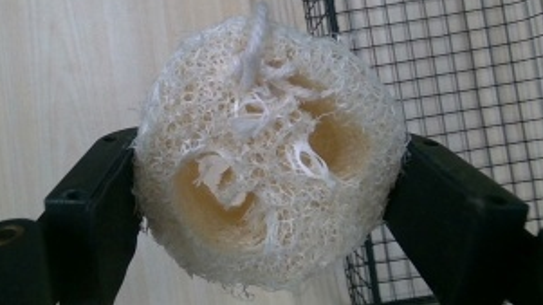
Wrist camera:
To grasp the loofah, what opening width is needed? The loofah: about 50 mm.
